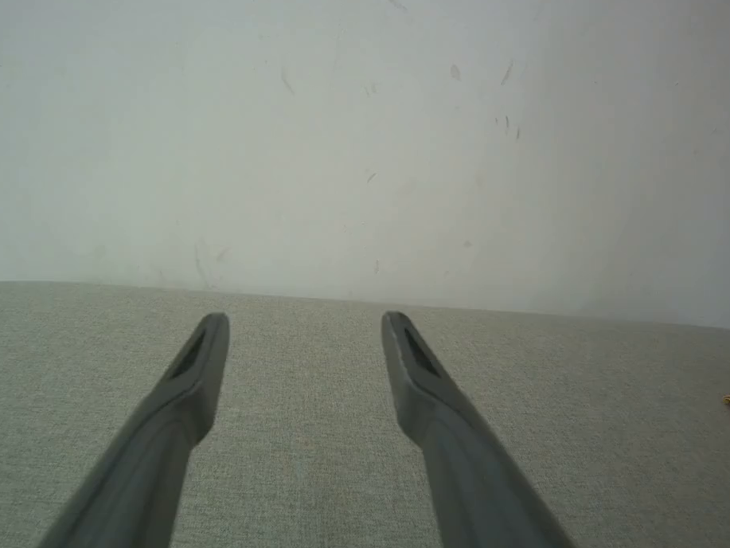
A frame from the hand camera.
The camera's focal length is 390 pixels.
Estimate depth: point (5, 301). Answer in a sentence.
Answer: The depth is 364 millimetres.
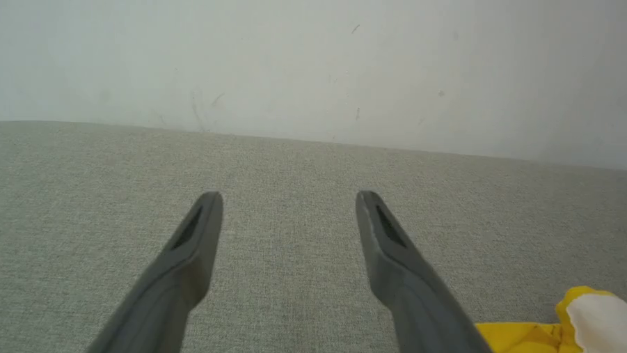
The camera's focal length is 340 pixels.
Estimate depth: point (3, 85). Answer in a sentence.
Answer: The depth is 511 millimetres.
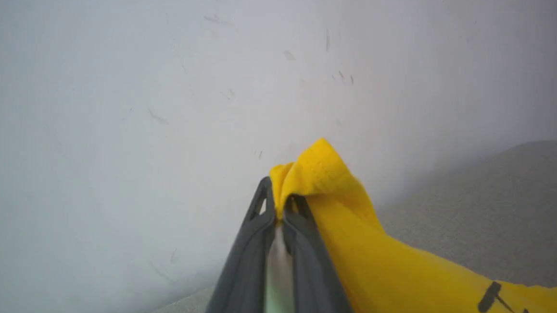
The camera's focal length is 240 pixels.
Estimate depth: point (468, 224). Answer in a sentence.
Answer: The depth is 303 millimetres.
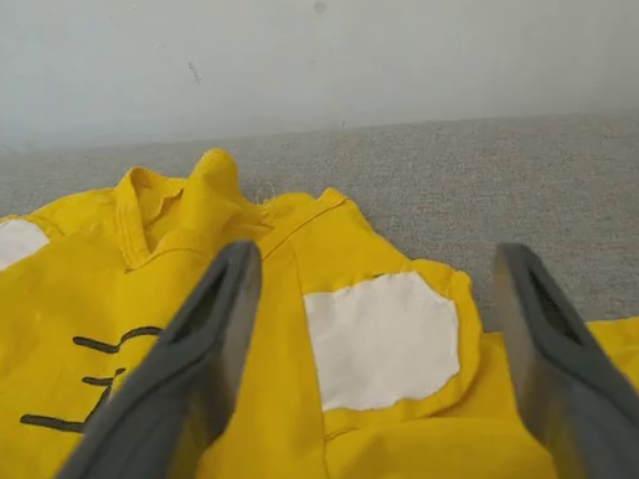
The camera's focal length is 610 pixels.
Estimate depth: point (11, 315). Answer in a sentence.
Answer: The depth is 291 millimetres.
